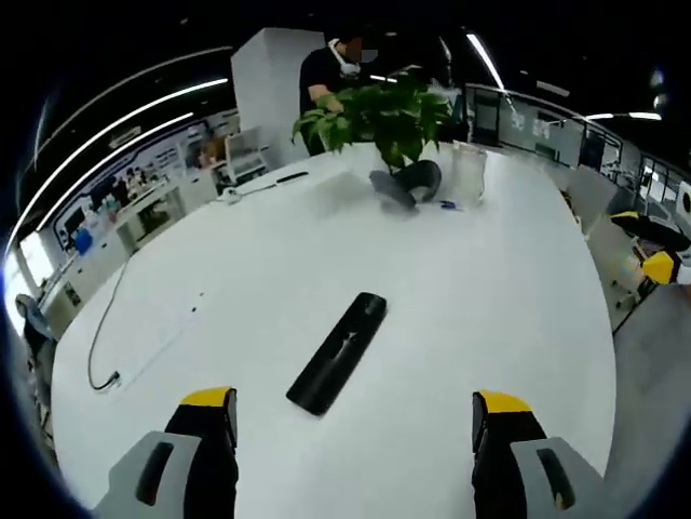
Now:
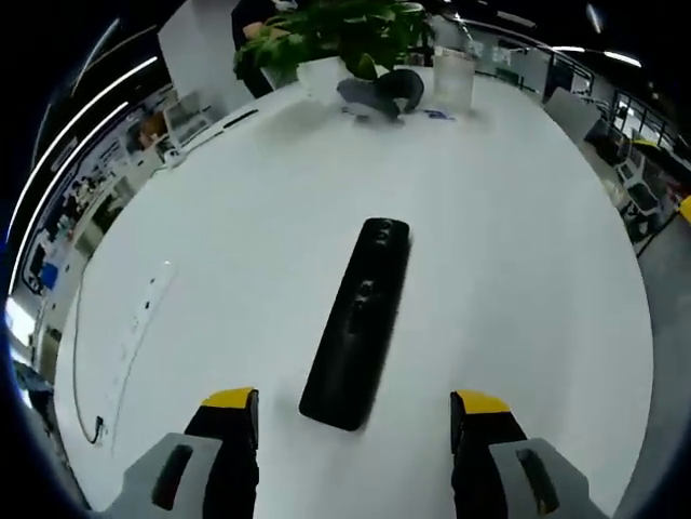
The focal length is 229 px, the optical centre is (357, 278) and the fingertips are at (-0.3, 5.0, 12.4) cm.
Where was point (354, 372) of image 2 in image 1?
[328, 382]
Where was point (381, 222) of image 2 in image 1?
[368, 296]
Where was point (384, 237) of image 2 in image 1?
[368, 307]
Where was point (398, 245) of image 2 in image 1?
[377, 314]
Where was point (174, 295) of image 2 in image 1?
[214, 310]
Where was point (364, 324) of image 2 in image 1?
[341, 357]
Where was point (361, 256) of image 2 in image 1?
[351, 316]
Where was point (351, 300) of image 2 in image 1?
[338, 341]
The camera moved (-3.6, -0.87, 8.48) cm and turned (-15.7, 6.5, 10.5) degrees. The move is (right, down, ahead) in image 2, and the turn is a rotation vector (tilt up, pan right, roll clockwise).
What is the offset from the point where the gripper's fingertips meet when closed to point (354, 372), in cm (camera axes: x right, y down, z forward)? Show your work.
In image 1: (328, 382)
Lens distortion: too large to triangulate
Depth ≈ 12.6 cm
Right of the camera ≈ -0.1 cm
Down from the camera ≈ 5.5 cm
Offset = (right, down, depth) − fingertips = (-0.1, 5.5, 12.6) − (-0.3, 5.0, 12.4) = (0.2, 0.5, 0.2) cm
Between the fingers? yes
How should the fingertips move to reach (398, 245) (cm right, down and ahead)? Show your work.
In image 1: (377, 314)
Lens distortion: small
Corrected for the turn = (377, 314) rotated by (15.7, -6.5, -10.5) degrees = (351, 249)
Disparity in x = 351 − 398 = -47 px
Pixels from centre = 351 − 357 = -6 px
Depth = (focal length × move right − pixels from centre × move ahead) ÷ disparity = (229 × (-3.6) − (-6) × 8.48) ÷ (-47) = (-824.4 − (-50.88)) ÷ (-47) = -773.52 ÷ (-47) = 16.5 cm
Right of the camera = (x − centre x) × depth ÷ focal length = (398 − 357) × 16.5 ÷ 229 = 3.0 cm
Down from the camera = (y − centre y) × depth ÷ focal length = (245 − 278) × 16.5 ÷ 229 = -2.4 cm
Offset = (right, down, depth) − fingertips = (3.0, -2.4, 16.5) − (-0.3, 5.0, 12.4) = (3.3, -7.4, 4.1) cm
Between the fingers? no
